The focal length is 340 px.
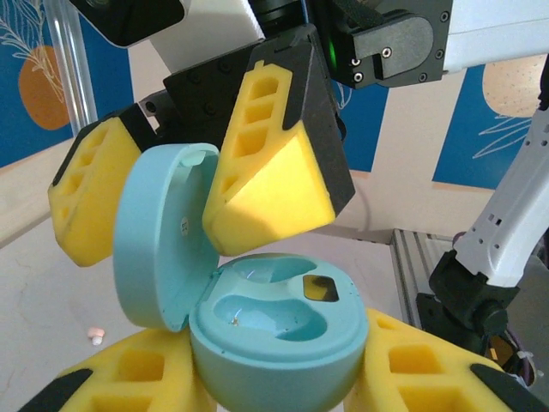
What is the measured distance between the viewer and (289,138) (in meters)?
0.09

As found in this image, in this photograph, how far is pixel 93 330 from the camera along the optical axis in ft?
1.49

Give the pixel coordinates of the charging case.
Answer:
(274, 330)

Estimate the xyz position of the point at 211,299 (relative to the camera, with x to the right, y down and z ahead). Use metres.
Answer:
(-0.015, 0.023, 0.082)

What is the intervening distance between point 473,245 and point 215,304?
399 millimetres

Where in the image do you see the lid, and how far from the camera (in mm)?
[159, 233], 67 mm

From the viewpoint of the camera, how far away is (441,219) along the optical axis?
72.8cm

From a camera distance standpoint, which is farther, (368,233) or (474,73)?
(368,233)

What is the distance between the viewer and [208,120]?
15.7 centimetres

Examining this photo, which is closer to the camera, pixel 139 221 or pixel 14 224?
pixel 139 221

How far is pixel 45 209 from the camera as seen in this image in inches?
28.22

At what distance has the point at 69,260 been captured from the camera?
587mm

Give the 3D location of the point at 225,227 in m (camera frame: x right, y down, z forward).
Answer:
(-0.013, 0.006, 0.085)

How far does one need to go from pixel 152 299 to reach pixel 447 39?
0.24 m

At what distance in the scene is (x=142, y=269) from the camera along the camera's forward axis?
6.5cm

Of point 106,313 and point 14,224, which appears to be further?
point 14,224

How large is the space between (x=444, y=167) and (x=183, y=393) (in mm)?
718

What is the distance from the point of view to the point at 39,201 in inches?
27.41

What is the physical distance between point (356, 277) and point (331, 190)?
0.53 m
